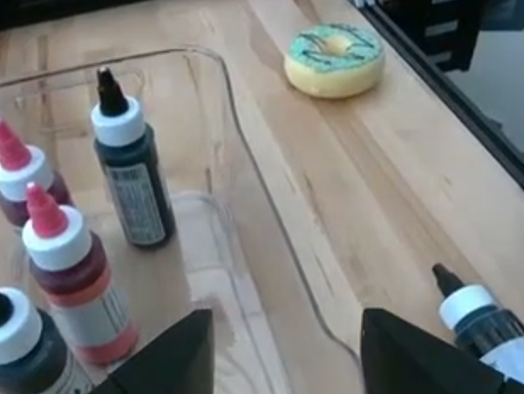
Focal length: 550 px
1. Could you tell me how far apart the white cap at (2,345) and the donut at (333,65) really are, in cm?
33.0 cm
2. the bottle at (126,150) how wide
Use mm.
31 mm
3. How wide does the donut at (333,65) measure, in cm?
8.1 cm
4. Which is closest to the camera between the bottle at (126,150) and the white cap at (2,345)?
the white cap
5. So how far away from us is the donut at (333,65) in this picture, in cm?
43.5 cm
